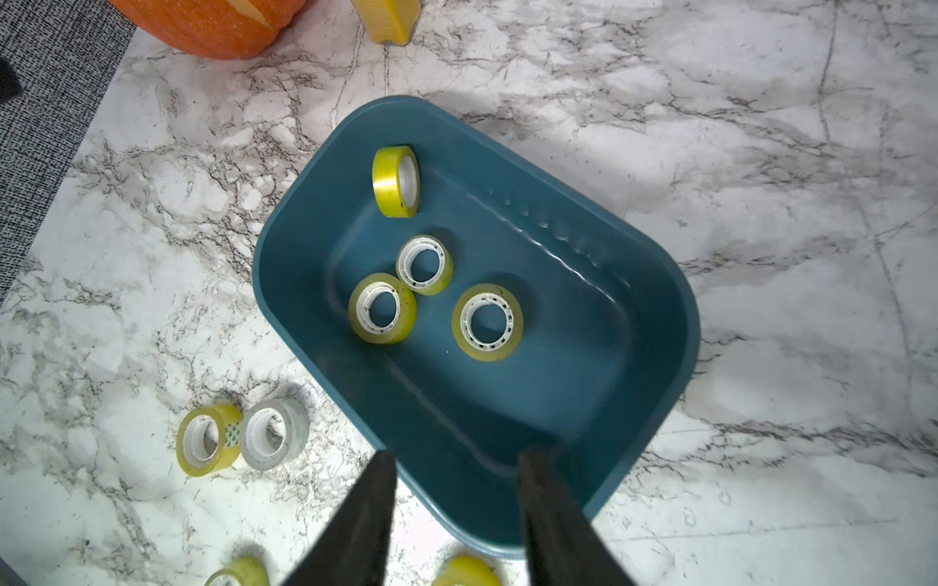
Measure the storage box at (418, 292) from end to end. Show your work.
Actual size ~ 24.8 cm
Opposite edges: (284, 196), (642, 452)
Size in the image = sqrt((642 - 284)**2 + (452 - 196)**2) = 440 px
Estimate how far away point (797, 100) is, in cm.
22.4
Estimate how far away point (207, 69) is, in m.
0.38
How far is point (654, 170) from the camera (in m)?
0.24
